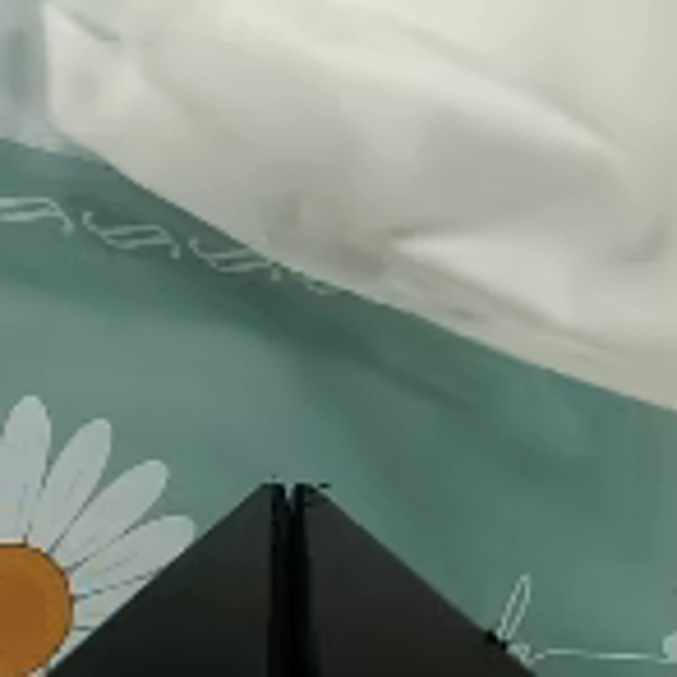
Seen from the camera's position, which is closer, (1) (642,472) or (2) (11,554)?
(2) (11,554)

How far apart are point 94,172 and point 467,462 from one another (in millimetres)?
161

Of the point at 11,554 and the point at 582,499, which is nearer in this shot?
the point at 11,554

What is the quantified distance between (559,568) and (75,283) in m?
0.203

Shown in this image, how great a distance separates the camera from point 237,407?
1.119 feet

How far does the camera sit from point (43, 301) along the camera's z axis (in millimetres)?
314

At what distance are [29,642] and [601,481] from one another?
219 mm

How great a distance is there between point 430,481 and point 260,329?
0.081 metres

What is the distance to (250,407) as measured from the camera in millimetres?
344

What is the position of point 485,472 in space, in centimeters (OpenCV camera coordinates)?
(5.2, 4.7, 38.9)

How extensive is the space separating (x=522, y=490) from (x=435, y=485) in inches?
1.53

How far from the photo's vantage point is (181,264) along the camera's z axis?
337 millimetres

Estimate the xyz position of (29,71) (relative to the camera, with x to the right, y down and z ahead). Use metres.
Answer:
(-0.089, -0.077, 0.317)

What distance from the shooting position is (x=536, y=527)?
39.9 cm

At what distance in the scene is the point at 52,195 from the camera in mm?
318

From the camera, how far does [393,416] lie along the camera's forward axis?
1.218 ft

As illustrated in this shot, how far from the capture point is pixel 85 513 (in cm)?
31.2

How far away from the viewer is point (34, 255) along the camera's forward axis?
314mm

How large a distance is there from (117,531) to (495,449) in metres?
0.142

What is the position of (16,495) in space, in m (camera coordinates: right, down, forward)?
(-0.089, 0.043, 0.303)
